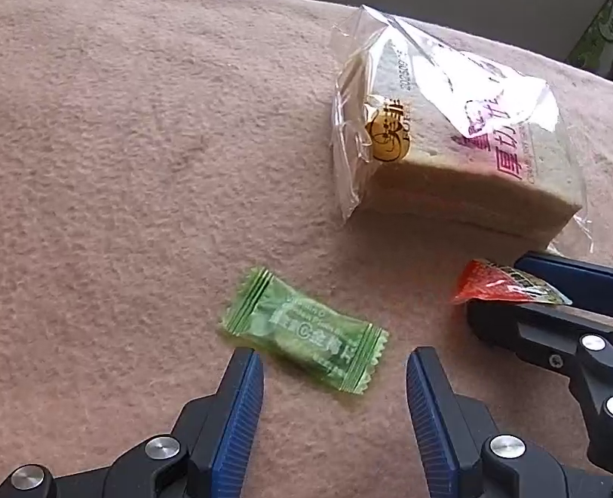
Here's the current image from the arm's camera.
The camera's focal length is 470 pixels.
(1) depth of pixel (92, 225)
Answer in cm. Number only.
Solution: 14.2
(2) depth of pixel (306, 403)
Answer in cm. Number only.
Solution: 12.9
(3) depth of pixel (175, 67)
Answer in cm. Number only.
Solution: 19.5
